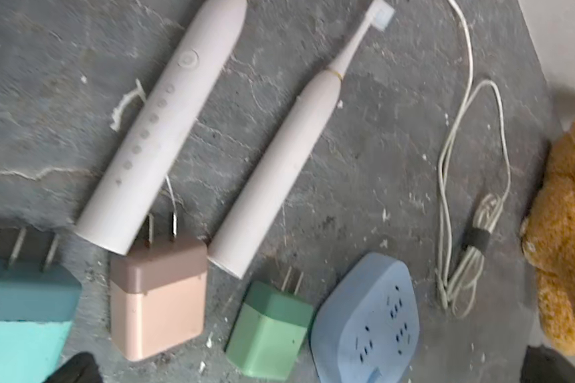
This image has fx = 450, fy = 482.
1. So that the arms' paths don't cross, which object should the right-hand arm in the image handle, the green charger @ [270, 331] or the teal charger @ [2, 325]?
the green charger
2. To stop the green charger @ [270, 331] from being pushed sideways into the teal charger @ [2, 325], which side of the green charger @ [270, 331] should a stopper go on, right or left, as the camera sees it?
left
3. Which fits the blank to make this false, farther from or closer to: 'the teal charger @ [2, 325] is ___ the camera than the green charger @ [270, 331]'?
farther from
